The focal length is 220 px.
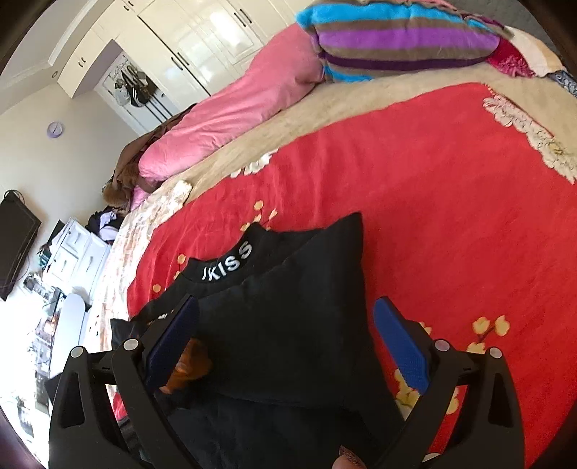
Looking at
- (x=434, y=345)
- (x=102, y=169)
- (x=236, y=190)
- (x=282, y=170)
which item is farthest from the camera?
(x=102, y=169)

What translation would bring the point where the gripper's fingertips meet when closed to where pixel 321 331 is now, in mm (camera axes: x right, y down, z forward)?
(29, 44, 48)

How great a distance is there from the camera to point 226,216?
37.2cm

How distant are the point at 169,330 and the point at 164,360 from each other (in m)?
0.014

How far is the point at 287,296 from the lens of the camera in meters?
0.214

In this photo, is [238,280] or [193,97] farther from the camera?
[193,97]

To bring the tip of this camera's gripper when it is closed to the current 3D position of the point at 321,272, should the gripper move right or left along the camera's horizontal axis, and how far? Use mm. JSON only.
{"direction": "right", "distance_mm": 30}

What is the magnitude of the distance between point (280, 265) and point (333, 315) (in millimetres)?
83

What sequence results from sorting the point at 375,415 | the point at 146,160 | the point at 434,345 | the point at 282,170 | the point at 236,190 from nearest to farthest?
the point at 434,345 → the point at 375,415 → the point at 282,170 → the point at 236,190 → the point at 146,160

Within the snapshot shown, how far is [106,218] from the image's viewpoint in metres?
1.412

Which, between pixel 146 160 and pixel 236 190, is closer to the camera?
pixel 236 190

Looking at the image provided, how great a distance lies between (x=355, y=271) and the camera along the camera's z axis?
17.6cm

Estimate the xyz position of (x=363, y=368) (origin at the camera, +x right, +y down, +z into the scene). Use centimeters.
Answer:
(5.8, 9.9, 13.8)

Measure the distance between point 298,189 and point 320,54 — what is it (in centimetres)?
48.3

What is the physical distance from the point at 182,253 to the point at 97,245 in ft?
5.192

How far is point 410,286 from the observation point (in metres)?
0.166

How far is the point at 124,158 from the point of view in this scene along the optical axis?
802mm

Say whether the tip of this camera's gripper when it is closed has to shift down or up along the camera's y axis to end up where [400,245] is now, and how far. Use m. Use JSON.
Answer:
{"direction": "up", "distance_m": 0.029}

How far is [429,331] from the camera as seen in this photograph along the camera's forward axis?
137mm

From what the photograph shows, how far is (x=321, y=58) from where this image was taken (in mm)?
478

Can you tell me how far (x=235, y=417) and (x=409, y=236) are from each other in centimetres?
24.8

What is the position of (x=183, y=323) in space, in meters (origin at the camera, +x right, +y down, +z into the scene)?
(-0.049, 0.041, 0.092)

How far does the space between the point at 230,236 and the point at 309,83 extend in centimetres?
55.5

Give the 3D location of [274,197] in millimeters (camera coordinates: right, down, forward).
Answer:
(-18, -59, 329)

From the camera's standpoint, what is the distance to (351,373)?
0.459 ft

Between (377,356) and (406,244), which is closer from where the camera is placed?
(377,356)

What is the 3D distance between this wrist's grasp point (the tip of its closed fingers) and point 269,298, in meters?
0.099
